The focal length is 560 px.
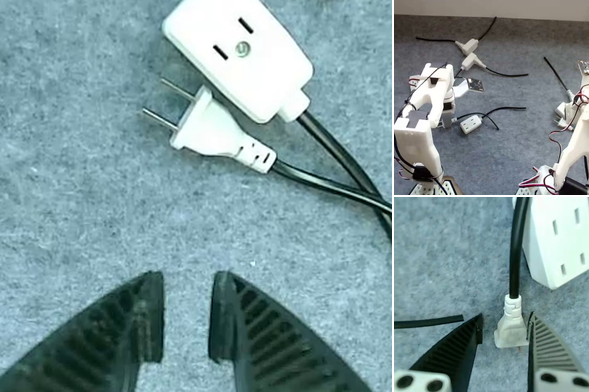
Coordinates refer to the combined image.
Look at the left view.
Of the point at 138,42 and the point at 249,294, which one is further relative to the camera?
the point at 138,42

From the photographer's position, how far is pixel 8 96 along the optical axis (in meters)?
0.206

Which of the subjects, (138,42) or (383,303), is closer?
(138,42)

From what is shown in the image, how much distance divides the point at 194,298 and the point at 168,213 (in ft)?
0.126

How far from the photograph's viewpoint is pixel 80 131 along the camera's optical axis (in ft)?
0.692

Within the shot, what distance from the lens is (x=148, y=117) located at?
0.695ft

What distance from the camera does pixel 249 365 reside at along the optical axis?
0.098 metres

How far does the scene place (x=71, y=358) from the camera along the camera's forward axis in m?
0.099

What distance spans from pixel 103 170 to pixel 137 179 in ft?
0.043

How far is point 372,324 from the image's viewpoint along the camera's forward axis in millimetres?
240

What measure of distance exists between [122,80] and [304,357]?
0.136m

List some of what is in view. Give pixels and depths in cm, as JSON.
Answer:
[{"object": "single outlet socket", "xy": [237, 43], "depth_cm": 18.8}]

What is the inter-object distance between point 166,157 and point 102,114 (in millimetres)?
29

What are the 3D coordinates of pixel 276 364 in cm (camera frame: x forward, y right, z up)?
(9.9, 1.4, -3.0)

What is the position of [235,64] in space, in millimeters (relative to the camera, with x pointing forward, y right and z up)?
(189, 13, 45)

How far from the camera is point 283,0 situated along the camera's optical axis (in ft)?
0.669

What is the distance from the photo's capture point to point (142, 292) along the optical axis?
0.398 feet
